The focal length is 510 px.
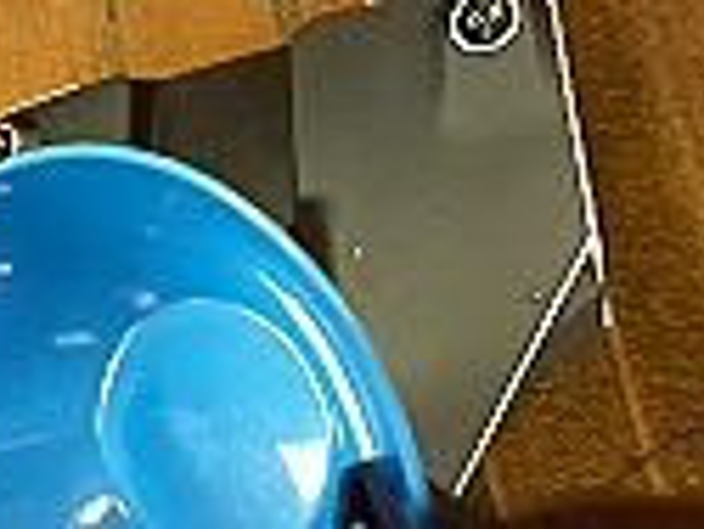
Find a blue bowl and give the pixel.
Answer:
[115,368]

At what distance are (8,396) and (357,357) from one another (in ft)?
0.429

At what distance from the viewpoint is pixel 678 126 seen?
636 millimetres

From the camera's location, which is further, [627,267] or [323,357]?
[627,267]

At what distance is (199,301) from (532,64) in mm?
352

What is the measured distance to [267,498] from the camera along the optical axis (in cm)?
16.0

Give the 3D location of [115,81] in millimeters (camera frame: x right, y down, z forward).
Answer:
(-264, -205, 545)

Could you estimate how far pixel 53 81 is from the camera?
2.903 feet

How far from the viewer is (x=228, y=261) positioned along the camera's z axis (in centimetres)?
15.5

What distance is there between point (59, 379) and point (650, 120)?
68.9cm

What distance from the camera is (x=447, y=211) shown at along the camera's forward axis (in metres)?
0.413

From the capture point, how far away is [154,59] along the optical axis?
32.77 inches

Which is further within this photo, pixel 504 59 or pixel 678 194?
pixel 678 194

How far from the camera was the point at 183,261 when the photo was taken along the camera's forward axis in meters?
0.163

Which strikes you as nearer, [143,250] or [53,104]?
[143,250]

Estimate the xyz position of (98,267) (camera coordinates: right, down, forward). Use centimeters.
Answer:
(-8.7, 0.1, 16.7)

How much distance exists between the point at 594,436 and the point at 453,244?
1.279 feet

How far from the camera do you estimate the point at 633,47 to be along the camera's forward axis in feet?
2.130
